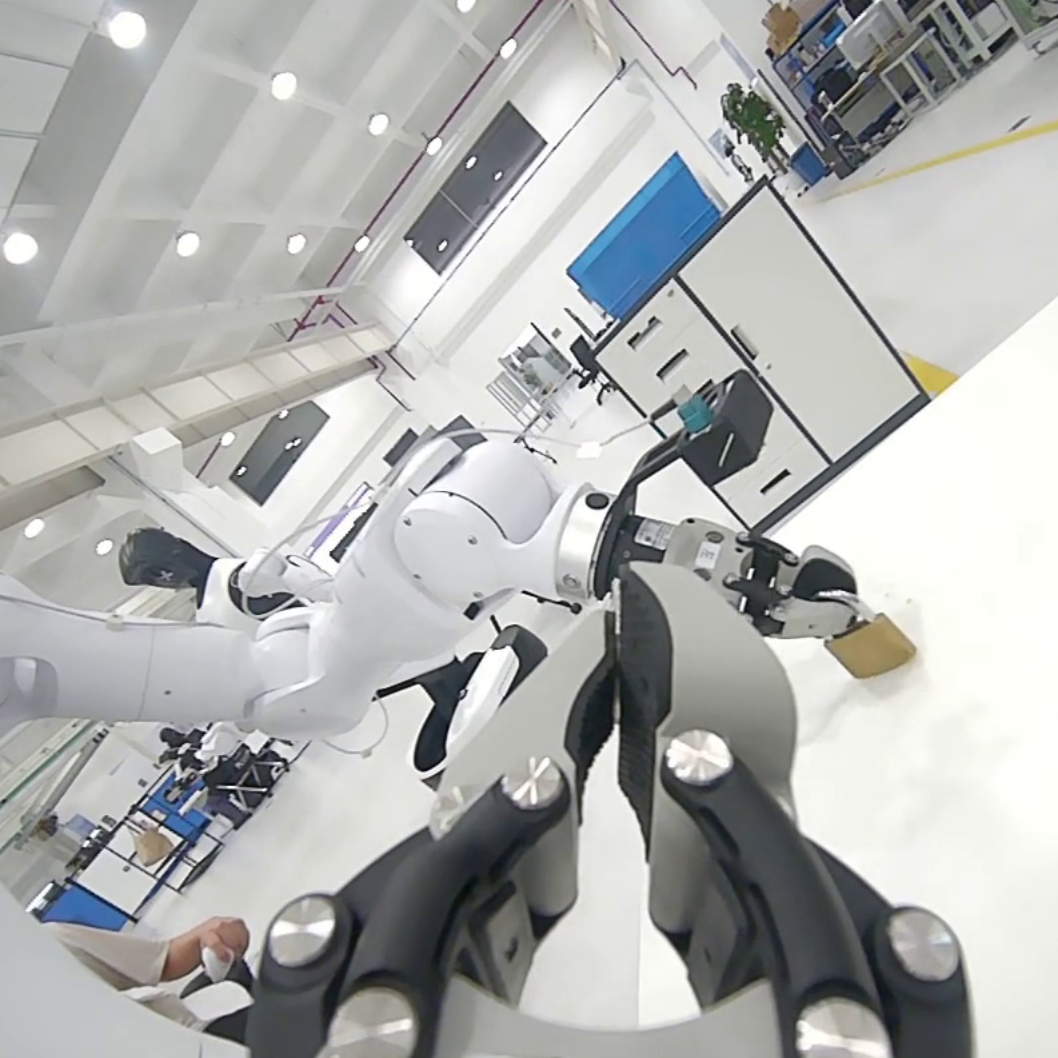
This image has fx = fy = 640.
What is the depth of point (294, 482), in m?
6.11
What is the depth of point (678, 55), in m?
5.47
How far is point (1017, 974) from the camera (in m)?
0.22
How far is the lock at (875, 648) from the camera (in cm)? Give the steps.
Actual span ≈ 4.1 cm
Endpoints: (842, 665), (904, 634)
Span in the image = √((904 − 842)² + (665 − 634)²) = 69 px
Distance = focal length × actual span / span in the image = 640 × 4.1 / 69 = 38.0 cm
